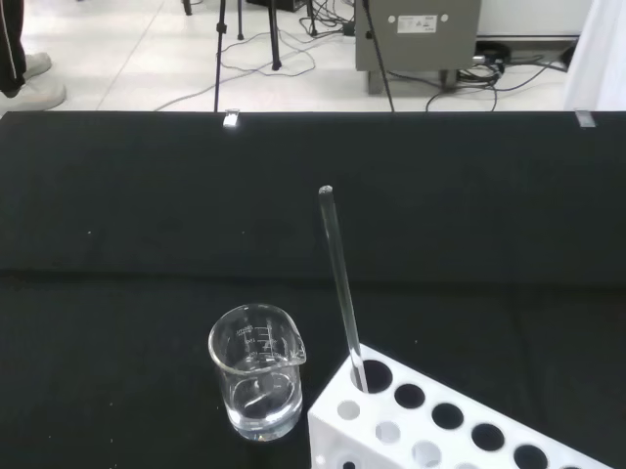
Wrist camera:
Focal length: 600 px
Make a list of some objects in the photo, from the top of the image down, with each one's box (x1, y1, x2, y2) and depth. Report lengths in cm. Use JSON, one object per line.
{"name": "gray metal box", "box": [355, 0, 481, 71], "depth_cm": 219.9}
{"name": "black tripod", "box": [183, 0, 317, 112], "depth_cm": 207.0}
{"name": "white shoe", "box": [23, 53, 53, 81], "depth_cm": 252.5}
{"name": "white shoe", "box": [0, 78, 67, 112], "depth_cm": 238.4}
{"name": "glass stirring rod", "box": [319, 186, 368, 393], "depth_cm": 35.5}
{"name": "glass beaker", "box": [208, 304, 306, 442], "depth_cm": 50.8}
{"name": "white test tube rack", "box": [308, 345, 610, 469], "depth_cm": 40.6}

